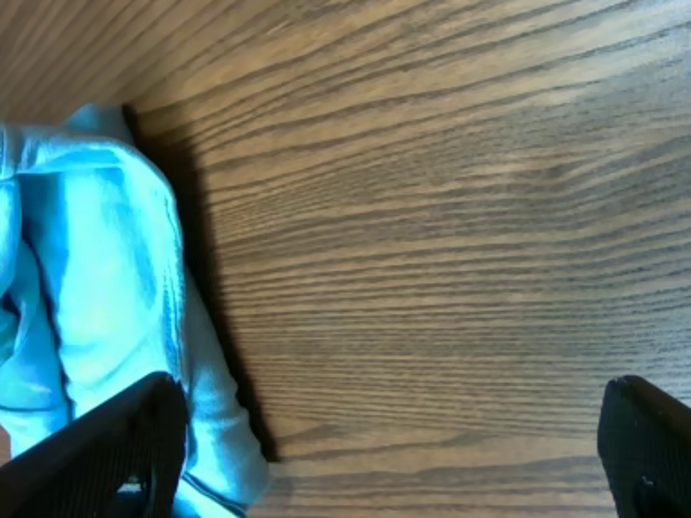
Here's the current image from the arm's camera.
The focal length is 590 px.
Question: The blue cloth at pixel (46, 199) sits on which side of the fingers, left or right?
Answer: left

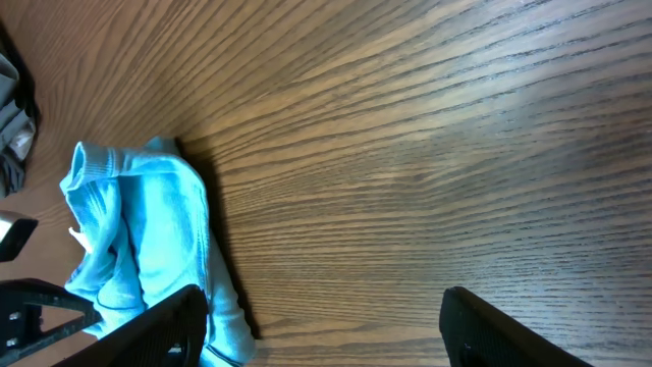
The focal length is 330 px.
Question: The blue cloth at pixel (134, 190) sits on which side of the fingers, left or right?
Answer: left

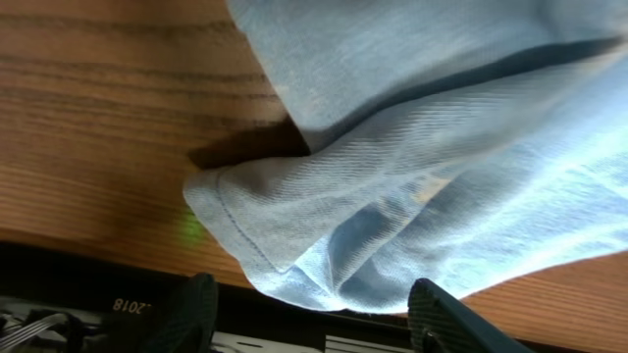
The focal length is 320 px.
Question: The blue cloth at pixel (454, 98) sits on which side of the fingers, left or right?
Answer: right

